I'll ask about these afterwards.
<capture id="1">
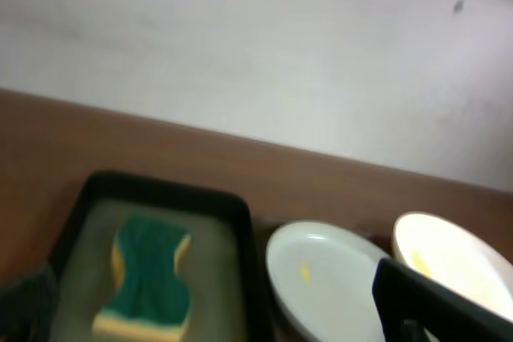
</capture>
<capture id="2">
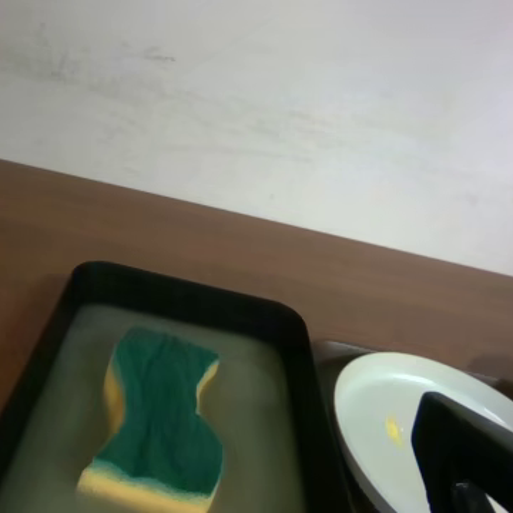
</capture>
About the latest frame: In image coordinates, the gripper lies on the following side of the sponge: right.
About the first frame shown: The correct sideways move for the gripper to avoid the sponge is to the right.
